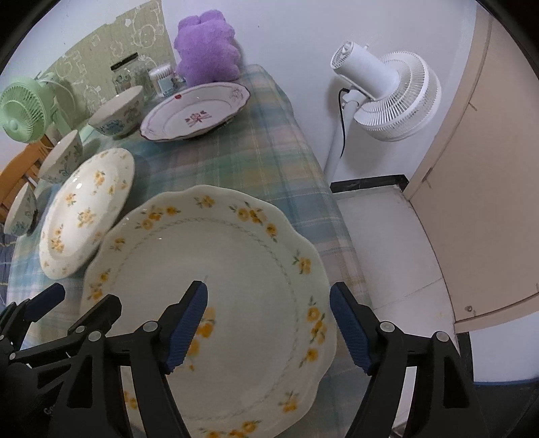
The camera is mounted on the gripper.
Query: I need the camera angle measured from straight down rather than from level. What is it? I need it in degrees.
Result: 31
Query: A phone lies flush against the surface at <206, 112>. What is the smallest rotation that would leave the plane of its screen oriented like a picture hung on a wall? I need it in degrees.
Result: 87
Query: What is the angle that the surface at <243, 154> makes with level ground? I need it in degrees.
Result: 0
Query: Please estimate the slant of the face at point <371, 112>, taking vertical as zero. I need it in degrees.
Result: 28
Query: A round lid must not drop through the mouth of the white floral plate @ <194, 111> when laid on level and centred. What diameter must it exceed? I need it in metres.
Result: 0.16
